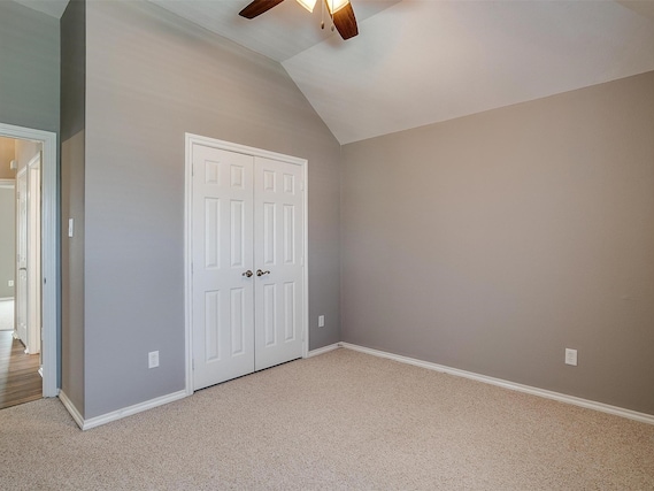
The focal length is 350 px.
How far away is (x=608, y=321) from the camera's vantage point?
2.58 m

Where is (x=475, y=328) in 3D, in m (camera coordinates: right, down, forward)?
(1.34, 0.75, 3.21)

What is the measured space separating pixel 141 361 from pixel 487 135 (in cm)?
335

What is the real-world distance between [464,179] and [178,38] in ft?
8.75

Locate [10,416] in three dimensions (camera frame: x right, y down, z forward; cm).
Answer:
(-220, 119, 248)

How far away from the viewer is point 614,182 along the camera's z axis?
8.35 ft

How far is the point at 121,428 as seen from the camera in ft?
7.63

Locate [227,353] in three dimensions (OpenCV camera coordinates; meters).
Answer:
(-0.88, 0.95, 3.12)

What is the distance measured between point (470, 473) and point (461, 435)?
0.39m

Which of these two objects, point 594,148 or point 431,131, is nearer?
point 594,148

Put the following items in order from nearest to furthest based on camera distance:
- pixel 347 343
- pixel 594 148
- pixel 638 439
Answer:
pixel 638 439
pixel 594 148
pixel 347 343

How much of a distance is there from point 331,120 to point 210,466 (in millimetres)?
3335

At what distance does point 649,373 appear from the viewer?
2.43 metres

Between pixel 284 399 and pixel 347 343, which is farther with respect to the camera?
pixel 347 343

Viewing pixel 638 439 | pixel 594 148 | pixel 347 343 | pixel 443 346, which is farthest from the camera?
pixel 347 343

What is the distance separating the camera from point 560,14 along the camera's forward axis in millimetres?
2248

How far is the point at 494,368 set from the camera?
10.1ft

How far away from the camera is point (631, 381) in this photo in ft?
8.16

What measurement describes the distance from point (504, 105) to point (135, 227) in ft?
10.2

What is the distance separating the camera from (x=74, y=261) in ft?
8.30

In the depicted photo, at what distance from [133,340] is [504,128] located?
339 centimetres

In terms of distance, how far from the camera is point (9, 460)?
1.98m
